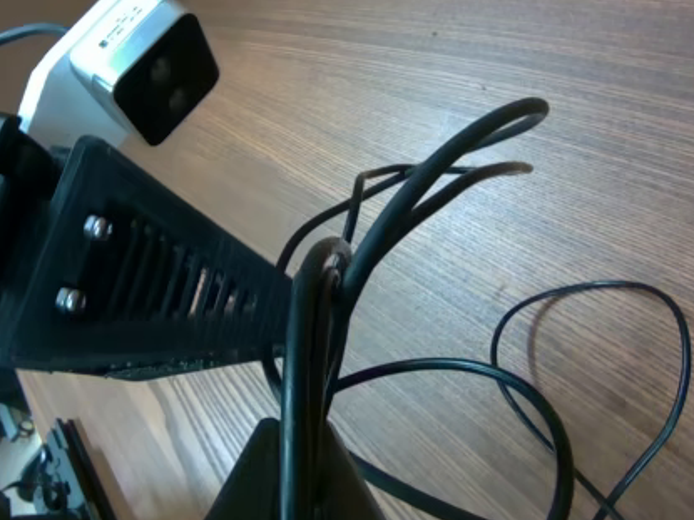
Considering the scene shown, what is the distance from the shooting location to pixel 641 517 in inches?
10.69

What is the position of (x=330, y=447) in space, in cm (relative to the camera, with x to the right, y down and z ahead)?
(-0.3, 2.7, 8.0)

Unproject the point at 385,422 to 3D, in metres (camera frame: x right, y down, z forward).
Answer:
(0.024, 0.106, 0.362)

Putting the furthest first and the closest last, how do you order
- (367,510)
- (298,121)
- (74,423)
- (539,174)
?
(74,423) > (298,121) > (539,174) > (367,510)

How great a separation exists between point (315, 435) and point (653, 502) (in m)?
0.261

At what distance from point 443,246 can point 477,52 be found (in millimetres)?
151

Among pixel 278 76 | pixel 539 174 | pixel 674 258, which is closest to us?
pixel 674 258

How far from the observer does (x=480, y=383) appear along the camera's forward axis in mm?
334

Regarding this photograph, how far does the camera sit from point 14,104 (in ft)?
2.423

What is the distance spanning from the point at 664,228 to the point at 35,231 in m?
0.300

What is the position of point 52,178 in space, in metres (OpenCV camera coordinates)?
(-0.087, -0.024, 0.153)

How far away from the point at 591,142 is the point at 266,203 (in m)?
0.270

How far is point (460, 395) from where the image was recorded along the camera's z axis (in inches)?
13.32

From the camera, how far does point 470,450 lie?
32.6cm

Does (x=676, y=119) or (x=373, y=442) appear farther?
(x=373, y=442)

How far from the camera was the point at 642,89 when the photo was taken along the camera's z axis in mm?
330

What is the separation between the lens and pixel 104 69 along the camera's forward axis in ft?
0.561

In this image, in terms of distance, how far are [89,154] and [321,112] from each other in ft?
1.187

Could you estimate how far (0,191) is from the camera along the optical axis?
5.45 inches

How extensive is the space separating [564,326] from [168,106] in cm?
24.2

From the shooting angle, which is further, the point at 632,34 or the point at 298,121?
the point at 298,121

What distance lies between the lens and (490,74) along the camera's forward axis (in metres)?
0.393

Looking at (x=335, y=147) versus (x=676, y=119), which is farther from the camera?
(x=335, y=147)
